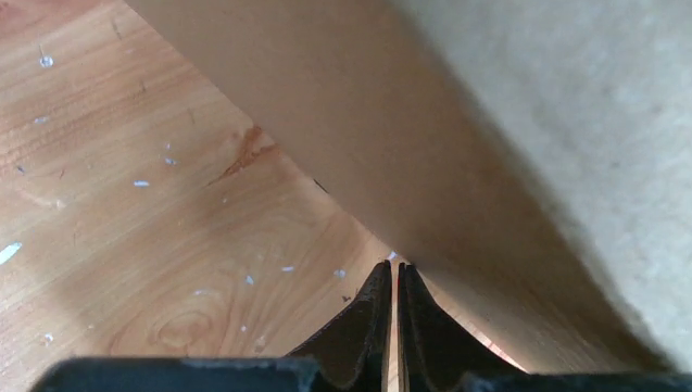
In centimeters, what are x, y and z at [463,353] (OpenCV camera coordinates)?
(2.0, 2.7, 7.8)

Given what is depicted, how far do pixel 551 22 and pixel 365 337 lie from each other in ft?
0.202

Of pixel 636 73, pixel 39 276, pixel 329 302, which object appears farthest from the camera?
pixel 329 302

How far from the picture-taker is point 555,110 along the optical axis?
62 mm

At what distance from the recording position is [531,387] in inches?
1.24

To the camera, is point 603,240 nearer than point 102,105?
Yes

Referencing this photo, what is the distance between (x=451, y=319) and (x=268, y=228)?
0.088 metres

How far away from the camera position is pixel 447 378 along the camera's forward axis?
65 mm

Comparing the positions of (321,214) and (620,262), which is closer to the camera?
(620,262)

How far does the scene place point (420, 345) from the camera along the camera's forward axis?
0.272 feet

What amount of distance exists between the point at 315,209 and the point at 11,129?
0.298 feet

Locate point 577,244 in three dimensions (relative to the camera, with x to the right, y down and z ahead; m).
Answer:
(0.035, 0.007, 0.068)

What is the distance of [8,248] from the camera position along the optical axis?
0.436ft

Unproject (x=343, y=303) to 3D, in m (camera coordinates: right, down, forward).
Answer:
(0.000, 0.041, 0.179)

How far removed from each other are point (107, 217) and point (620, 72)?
0.138 meters

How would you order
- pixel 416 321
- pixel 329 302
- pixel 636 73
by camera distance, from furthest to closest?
pixel 329 302
pixel 416 321
pixel 636 73

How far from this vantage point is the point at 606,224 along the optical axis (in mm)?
66

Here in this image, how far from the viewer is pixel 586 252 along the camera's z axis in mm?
68

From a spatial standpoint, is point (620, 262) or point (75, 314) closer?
point (620, 262)

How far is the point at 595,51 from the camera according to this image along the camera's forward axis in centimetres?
5.9

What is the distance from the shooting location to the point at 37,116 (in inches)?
5.47

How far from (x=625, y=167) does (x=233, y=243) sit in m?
0.126
